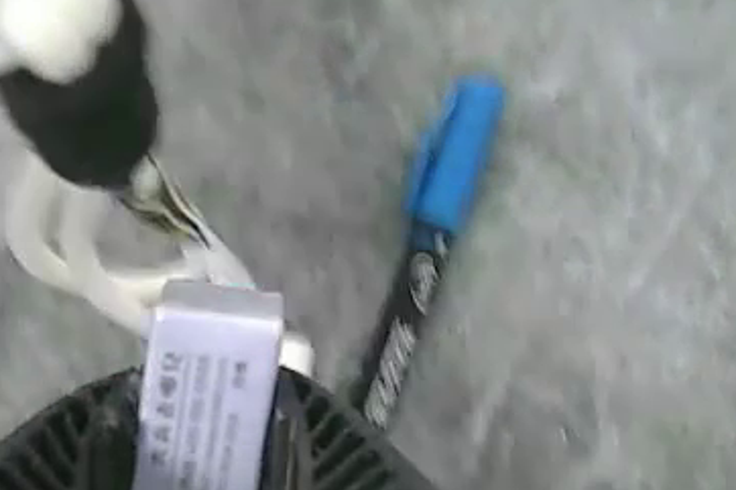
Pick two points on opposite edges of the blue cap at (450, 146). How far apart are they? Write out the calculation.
Physical size ≈ 1.8 cm
Edges: (421, 137), (487, 159)
Apparent size = √((487 − 421)² + (159 − 137)²) = 70 px
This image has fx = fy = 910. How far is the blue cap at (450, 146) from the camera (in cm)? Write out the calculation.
Distance = focal length × physical size ÷ apparent size = 910 × 1.8 ÷ 70 = 23.4 cm
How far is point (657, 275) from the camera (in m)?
0.239
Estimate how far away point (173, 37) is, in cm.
25.2
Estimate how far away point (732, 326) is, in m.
0.236
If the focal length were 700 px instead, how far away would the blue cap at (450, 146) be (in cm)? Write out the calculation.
Distance = focal length × physical size ÷ apparent size = 700 × 1.8 ÷ 70 = 18.0 cm
